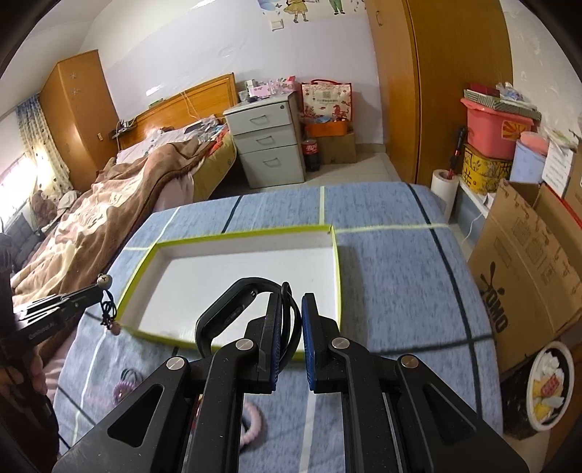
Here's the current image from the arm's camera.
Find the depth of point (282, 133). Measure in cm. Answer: Somewhere near 120.5 cm.
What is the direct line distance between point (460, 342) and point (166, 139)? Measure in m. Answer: The distance is about 1.848 m.
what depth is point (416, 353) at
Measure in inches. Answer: About 6.4 in.
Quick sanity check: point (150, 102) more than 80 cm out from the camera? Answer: yes
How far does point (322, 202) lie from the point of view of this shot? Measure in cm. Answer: About 34.7 cm from the camera.
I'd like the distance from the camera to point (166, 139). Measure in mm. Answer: Depth: 1364 mm.
